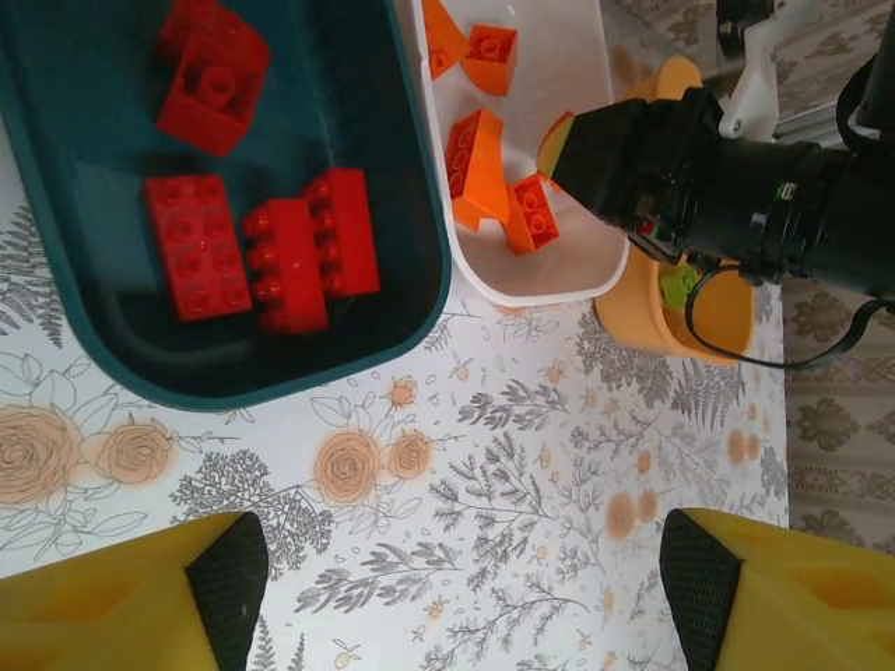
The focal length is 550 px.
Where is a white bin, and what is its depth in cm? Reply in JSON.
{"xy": [574, 58], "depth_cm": 39.7}
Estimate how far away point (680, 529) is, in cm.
8.6
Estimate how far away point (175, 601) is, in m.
0.067
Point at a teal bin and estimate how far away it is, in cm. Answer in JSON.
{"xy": [84, 322], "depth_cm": 17.8}
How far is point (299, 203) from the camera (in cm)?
26.0
